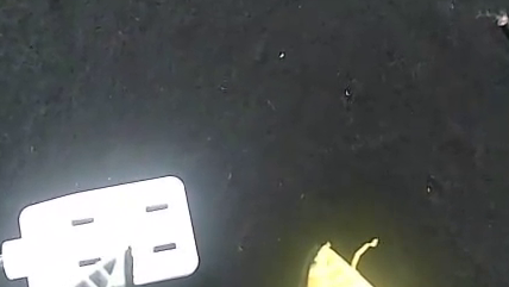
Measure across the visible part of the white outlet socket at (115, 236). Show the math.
Real size ≈ 6.0 cm
Edges: (2, 257), (191, 223)
Size in pixels = √((191 − 2)² + (257 − 223)²) = 192 px
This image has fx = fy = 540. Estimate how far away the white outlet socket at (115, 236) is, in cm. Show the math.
Depth = focal length × real size ÷ size in pixels = 540 × 6.0 ÷ 192 = 16.9 cm
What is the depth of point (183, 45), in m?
0.199
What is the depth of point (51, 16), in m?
0.196
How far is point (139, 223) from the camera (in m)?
0.163
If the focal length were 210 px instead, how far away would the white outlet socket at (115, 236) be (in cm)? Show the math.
Depth = focal length × real size ÷ size in pixels = 210 × 6.0 ÷ 192 = 6.6 cm
